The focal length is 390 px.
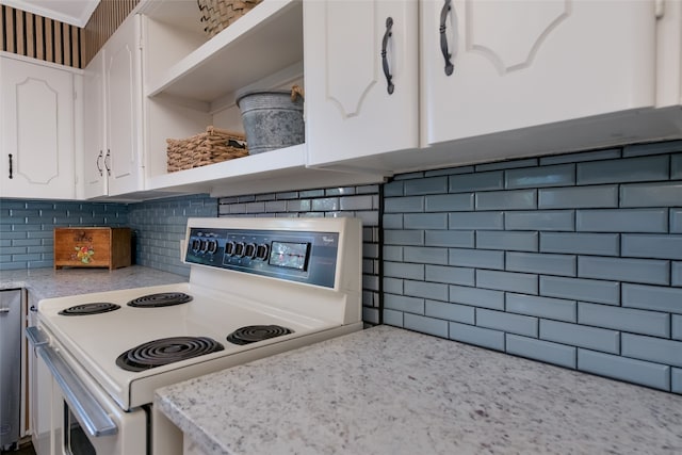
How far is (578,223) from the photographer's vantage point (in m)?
0.80

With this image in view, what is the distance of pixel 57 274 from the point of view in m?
2.33

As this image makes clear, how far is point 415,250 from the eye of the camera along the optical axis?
1.09m

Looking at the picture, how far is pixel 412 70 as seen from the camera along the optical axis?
684 millimetres

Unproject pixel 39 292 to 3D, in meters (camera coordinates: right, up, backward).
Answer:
(-1.37, -0.30, -1.76)

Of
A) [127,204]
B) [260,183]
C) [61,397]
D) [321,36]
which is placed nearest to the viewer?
[321,36]

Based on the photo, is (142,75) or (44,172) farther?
(44,172)

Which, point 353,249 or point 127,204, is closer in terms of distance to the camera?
point 353,249

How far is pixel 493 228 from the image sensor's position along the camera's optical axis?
3.03 ft

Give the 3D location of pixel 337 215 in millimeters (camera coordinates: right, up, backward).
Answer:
(-12, 39, -1284)

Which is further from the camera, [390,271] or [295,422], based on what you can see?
[390,271]

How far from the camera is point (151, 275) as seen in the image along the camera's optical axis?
2.26 meters

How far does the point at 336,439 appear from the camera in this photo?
21.2 inches

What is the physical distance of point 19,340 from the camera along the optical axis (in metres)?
2.02

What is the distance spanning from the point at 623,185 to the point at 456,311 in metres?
0.46

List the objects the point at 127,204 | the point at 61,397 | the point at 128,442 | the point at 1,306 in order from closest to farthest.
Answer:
the point at 128,442 < the point at 61,397 < the point at 1,306 < the point at 127,204

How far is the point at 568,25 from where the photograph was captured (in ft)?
1.65

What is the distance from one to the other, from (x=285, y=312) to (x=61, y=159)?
6.85 ft

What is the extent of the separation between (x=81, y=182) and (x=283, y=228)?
6.42ft

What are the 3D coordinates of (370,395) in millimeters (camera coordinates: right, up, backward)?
(51, -293, -672)

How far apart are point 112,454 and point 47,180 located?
2.23m

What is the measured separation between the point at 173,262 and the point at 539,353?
81.0 inches

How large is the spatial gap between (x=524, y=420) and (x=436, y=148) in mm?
475
